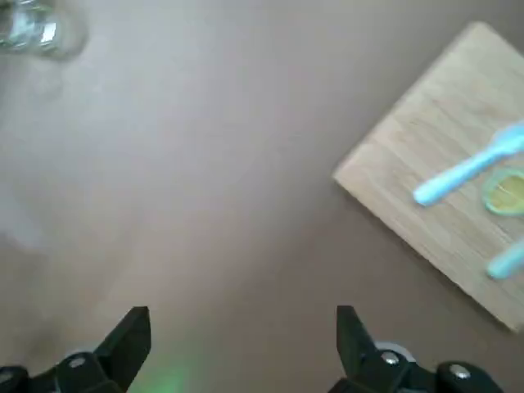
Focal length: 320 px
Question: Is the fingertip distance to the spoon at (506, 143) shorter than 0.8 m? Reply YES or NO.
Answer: YES

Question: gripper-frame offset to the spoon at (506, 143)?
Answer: right 0.291 m, up 0.093 m and forward 0.224 m

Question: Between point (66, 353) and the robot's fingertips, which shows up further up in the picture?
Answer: the robot's fingertips

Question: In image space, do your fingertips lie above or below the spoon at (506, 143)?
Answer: below

